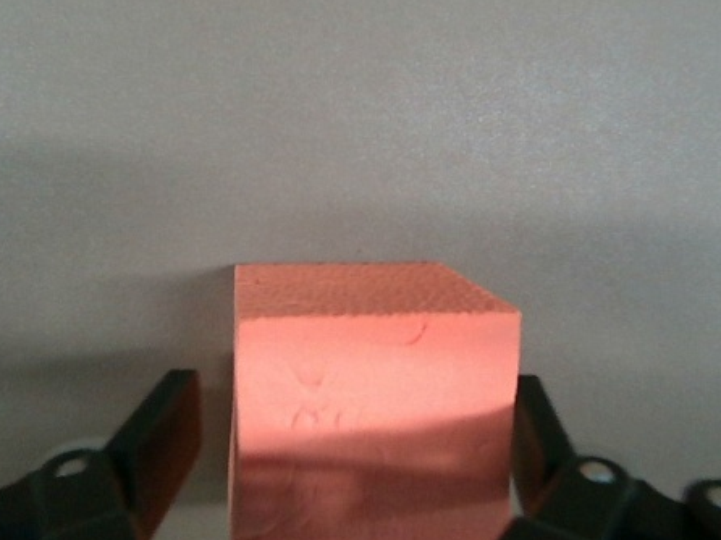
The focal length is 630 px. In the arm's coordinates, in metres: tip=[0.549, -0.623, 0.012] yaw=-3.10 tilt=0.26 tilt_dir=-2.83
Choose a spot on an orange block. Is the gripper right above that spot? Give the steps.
Orange block: pixel (372, 409)
Where the gripper would land: (353, 418)
Error right in the picture ≈ -0.003 m
Error up in the picture ≈ 0.018 m
Picture right, in the arm's axes = (cos(yaw), sin(yaw)) = (cos(-3.10), sin(-3.10)) = (-0.999, -0.042)
Picture up, in the arm's axes = (-sin(yaw), cos(yaw)) = (0.042, -0.999)
Move = error right × picture right + error up × picture up = -0.003 × (-0.999, -0.042) + 0.018 × (0.042, -0.999) = (0.004, -0.018) m
Goal = tip + move = (0.549, -0.623) + (0.004, -0.018) = (0.553, -0.641) m
Distance to move = √(0.004² + (-0.018)²) = 0.018 m
Lined up (within 0.02 m)? 0.018 < 0.02, so yes
